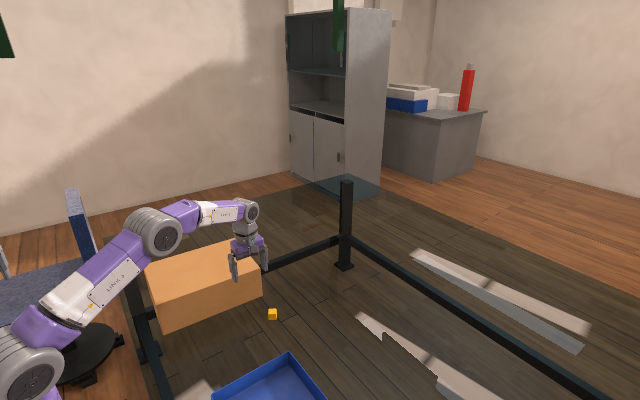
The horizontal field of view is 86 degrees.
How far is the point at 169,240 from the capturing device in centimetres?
76.6

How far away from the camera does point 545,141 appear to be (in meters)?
4.701

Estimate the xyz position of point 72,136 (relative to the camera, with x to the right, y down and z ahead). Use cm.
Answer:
(-237.5, -60.9, 331.0)

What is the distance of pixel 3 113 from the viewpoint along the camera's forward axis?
297.0 cm

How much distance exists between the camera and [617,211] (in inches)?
146.68

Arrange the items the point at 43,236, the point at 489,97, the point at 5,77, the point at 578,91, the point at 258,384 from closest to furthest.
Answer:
the point at 258,384
the point at 5,77
the point at 43,236
the point at 578,91
the point at 489,97

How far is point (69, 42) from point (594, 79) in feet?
18.358

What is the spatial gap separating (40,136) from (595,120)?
6.022m

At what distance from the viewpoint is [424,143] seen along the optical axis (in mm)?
4384

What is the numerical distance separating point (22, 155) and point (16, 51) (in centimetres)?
89.1

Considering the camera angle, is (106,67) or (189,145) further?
(189,145)

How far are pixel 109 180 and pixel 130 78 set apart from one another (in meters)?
1.073

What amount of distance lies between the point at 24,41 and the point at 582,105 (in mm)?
5892

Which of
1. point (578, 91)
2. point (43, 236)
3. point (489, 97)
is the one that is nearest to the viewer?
point (43, 236)

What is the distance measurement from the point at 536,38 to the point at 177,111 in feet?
15.027

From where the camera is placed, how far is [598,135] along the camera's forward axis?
4.211 meters

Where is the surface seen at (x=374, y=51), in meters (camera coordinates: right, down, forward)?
(0.535, -1.459, 3.389)

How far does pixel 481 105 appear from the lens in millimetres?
5298

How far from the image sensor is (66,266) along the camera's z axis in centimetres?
193.9

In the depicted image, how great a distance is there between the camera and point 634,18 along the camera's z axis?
370.7 centimetres

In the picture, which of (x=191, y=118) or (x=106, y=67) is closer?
(x=106, y=67)

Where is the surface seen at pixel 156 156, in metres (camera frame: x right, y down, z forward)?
(-1.810, -0.482, 3.820)

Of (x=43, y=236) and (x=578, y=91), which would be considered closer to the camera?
(x=43, y=236)
